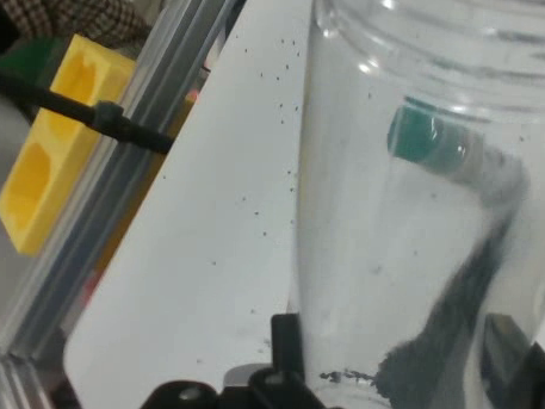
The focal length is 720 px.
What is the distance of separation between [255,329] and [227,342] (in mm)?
37

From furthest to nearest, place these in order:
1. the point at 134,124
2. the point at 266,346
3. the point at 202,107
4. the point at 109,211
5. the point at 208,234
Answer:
1. the point at 109,211
2. the point at 134,124
3. the point at 202,107
4. the point at 208,234
5. the point at 266,346

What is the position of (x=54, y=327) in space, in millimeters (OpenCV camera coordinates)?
(-311, 175, 1029)

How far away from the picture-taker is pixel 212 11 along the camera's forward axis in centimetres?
93.5

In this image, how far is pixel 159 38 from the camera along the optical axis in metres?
0.953

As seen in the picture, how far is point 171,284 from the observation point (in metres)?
0.701

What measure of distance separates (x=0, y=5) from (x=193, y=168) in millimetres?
846

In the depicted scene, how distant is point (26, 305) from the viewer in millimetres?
1001

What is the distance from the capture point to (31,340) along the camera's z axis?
1.024m

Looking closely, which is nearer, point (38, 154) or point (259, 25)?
point (259, 25)

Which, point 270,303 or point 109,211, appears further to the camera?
point 109,211

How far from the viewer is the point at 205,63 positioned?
1026mm

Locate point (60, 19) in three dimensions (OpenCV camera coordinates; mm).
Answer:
(-426, -372, 1468)

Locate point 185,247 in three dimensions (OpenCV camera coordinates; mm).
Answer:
(-85, 42, 702)

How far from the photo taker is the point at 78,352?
79.0cm

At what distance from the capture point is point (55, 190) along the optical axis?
100.4cm

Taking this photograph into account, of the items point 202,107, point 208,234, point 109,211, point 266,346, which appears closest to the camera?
point 266,346

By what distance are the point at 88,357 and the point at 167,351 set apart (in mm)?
139

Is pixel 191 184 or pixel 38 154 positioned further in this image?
pixel 38 154

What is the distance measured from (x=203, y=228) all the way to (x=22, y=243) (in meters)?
0.438

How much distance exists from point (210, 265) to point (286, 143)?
0.134 metres

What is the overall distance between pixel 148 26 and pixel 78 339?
103.8cm

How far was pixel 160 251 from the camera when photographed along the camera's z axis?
73.0 cm
